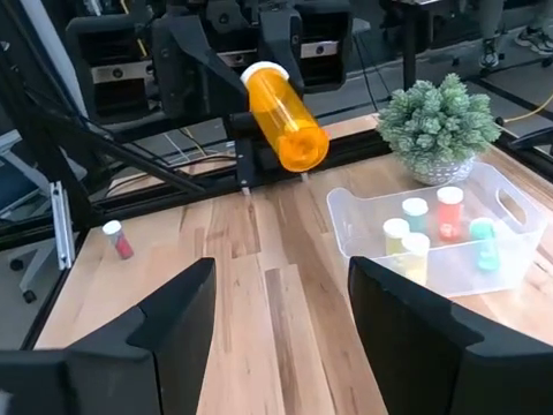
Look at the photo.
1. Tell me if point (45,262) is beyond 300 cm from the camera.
no
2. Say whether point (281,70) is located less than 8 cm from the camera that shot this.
no
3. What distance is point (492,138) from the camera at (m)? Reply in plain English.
In camera coordinates, point (492,138) has a depth of 0.507 m.
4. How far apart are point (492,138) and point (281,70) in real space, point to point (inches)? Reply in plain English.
Going straight from point (492,138) to point (281,70) covers 16.7 in.
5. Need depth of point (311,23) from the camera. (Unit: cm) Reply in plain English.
Along the camera's viewing axis, point (311,23) is 22.2 cm out.
